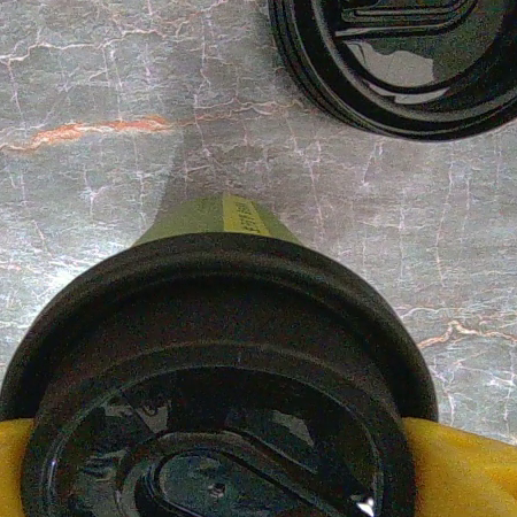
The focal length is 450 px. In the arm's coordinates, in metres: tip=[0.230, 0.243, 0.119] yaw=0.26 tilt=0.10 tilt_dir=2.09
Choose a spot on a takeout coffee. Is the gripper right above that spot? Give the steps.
Takeout coffee: at (214, 378)
Spot straight below the gripper: (220, 439)
Offset right in the picture ≈ -0.001 m
Offset up in the picture ≈ 0.023 m
Picture right, in the arm's axes = (cos(yaw), sin(yaw)) = (cos(0.26), sin(0.26)) = (0.966, 0.257)
Picture up, in the arm's axes = (-sin(yaw), cos(yaw)) = (-0.257, 0.966)
Move = offset right * picture right + offset up * picture up = -0.001 * (0.966, 0.257) + 0.023 * (-0.257, 0.966) = (-0.007, 0.022) m
Goal = tip + move = (0.230, 0.243) + (-0.007, 0.022) = (0.223, 0.265) m
Distance to move = sqrt((-0.007)^2 + 0.022^2) = 0.023 m
Lined up (within 0.02 m)? 0.023 >= 0.02, so no
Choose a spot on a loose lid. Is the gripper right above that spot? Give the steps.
Loose lid: at (432, 56)
Spot straight below the gripper: (220, 439)
Offset right in the picture ≈ 0.064 m
Offset up in the picture ≈ 0.080 m
Picture right, in the arm's axes = (cos(yaw), sin(yaw)) = (cos(0.26), sin(0.26)) = (0.966, 0.257)
Picture up, in the arm's axes = (-sin(yaw), cos(yaw)) = (-0.257, 0.966)
Move = offset right * picture right + offset up * picture up = 0.064 * (0.966, 0.257) + 0.080 * (-0.257, 0.966) = (0.041, 0.094) m
Goal = tip + move = (0.230, 0.243) + (0.041, 0.094) = (0.271, 0.337) m
Distance to move = sqrt(0.041^2 + 0.094^2) = 0.103 m
Lined up (within 0.02 m)? 0.103 >= 0.02, so no
